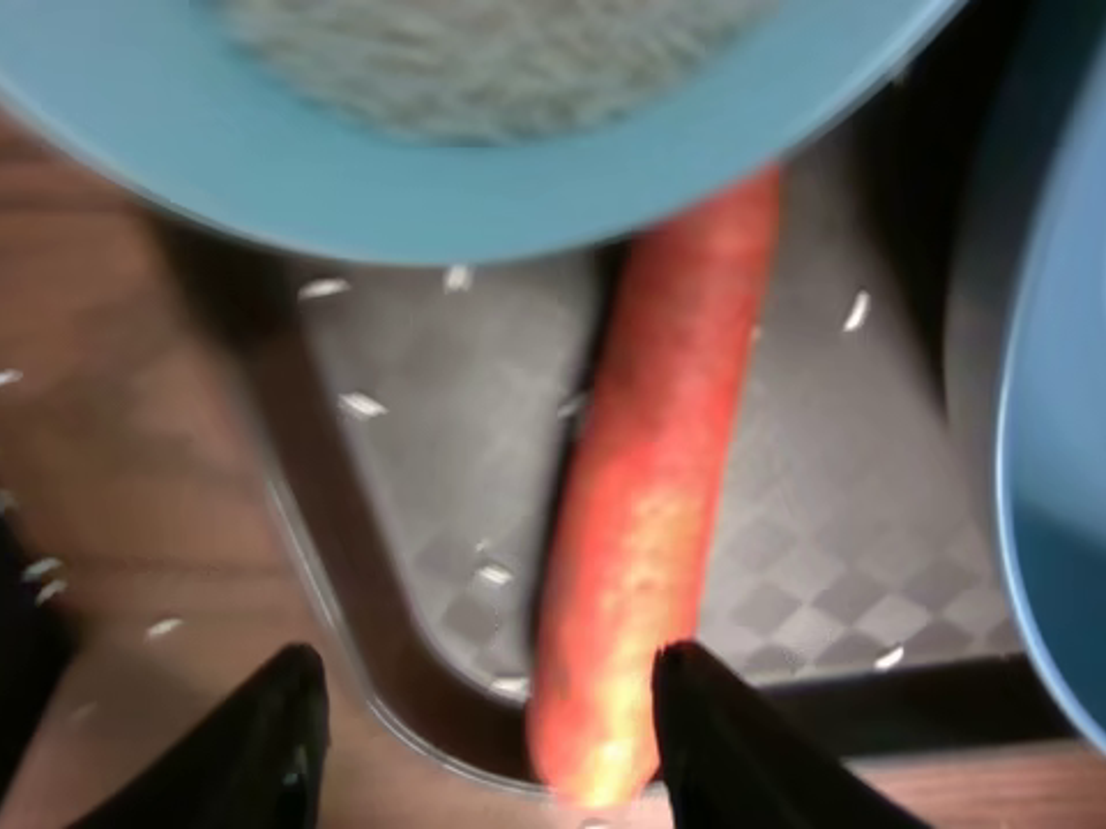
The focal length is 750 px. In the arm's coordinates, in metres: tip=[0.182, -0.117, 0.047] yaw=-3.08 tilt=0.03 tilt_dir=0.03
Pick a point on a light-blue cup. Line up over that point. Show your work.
Light-blue cup: at (61, 77)
Going straight down, the gripper lands at: (493, 468)
Error right in the picture: about -0.045 m
Error up in the picture: about 0.070 m
Picture right, in the arm's axes = (cos(yaw), sin(yaw)) = (cos(-3.08), sin(-3.08)) = (-0.998, -0.062)
Picture up, in the arm's axes = (-sin(yaw), cos(yaw)) = (0.062, -0.998)
Move = error right * picture right + error up * picture up = -0.045 * (-0.998, -0.062) + 0.070 * (0.062, -0.998) = (0.049, -0.067) m
New position = tip + move = (0.182, -0.117) + (0.049, -0.067) = (0.231, -0.184) m
Length of the move = sqrt(0.049^2 + (-0.067)^2) = 0.083 m
Lined up before the move (within 0.02 m)? 0.083 >= 0.02, so no
